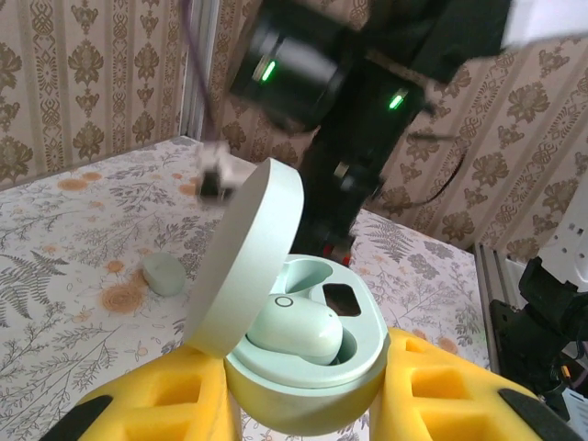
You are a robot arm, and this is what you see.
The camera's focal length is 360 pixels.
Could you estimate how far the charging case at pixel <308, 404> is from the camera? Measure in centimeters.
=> 6.7cm
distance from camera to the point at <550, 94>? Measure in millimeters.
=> 629mm
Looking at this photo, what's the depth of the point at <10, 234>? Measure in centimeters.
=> 43.7cm
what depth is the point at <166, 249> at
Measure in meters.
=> 0.491m
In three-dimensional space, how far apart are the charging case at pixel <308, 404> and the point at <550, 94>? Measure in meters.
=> 0.764m
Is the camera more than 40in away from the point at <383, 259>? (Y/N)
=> N
